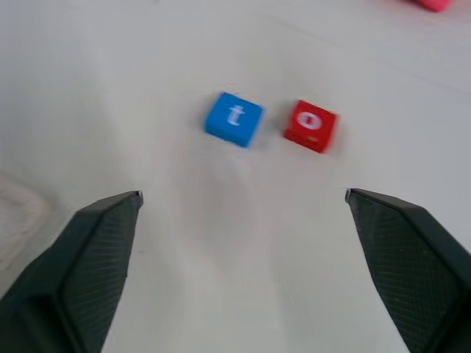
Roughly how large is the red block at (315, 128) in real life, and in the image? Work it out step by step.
Actual span: about 2.9 cm
Opposite edges: (290, 117), (331, 135)
Apparent span = sqrt((331 - 290)^2 + (135 - 117)^2) = 45 px
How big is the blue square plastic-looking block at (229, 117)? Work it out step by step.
Actual span: about 3.0 cm
Opposite edges: (211, 110), (256, 128)
Apparent span = sqrt((256 - 211)^2 + (128 - 110)^2) = 48 px
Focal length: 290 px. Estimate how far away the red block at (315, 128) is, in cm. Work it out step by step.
Distance = focal length * actual span / apparent span = 290 * 2.9 / 45 = 18.7 cm
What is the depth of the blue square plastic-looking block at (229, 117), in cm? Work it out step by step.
Distance = focal length * actual span / apparent span = 290 * 3.0 / 48 = 18.1 cm
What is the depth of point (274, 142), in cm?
18.8
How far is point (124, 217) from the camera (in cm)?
8.8
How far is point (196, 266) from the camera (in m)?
0.143
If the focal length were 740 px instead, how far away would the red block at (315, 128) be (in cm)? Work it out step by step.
Distance = focal length * actual span / apparent span = 740 * 2.9 / 45 = 47.7 cm
